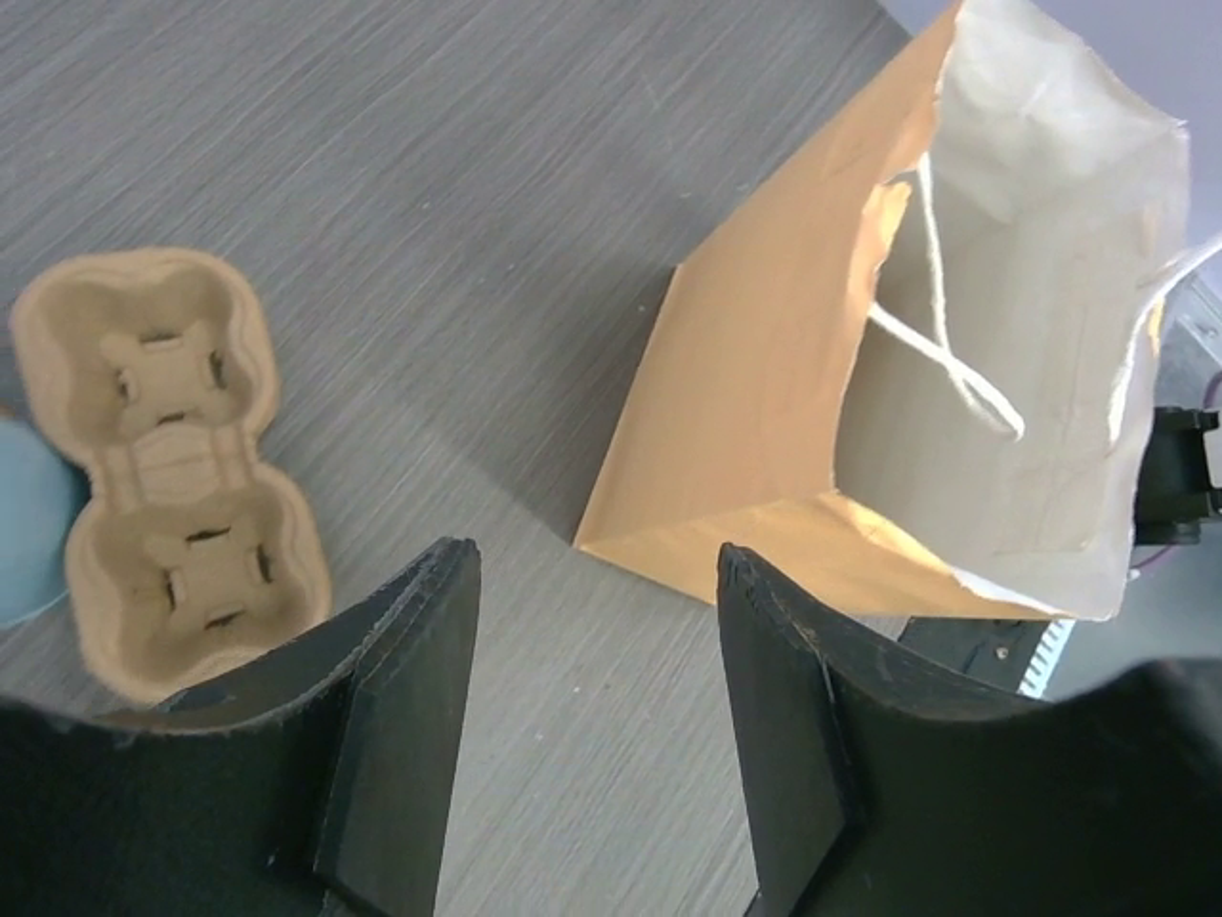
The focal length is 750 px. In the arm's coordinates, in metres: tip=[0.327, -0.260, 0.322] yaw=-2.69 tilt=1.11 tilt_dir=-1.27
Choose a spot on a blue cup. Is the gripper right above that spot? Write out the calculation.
Blue cup: pixel (44, 491)
Spot straight below the gripper: (442, 599)
Error right in the image ≈ -0.179 m
Error up in the image ≈ 0.042 m
Image right, in the arm's axes = (cos(yaw), sin(yaw)) = (cos(-2.69), sin(-2.69)) = (-0.900, -0.436)
Image up, in the arm's axes = (-sin(yaw), cos(yaw)) = (0.436, -0.900)
Move = error right × image right + error up × image up = -0.179 × (-0.900, -0.436) + 0.042 × (0.436, -0.900) = (0.179, 0.040) m
Target = tip + move = (0.327, -0.260) + (0.179, 0.040) = (0.506, -0.220) m
Distance to move = √(0.179² + 0.040²) = 0.183 m
Lined up (within 0.02 m)? 0.183 ≥ 0.02, so no
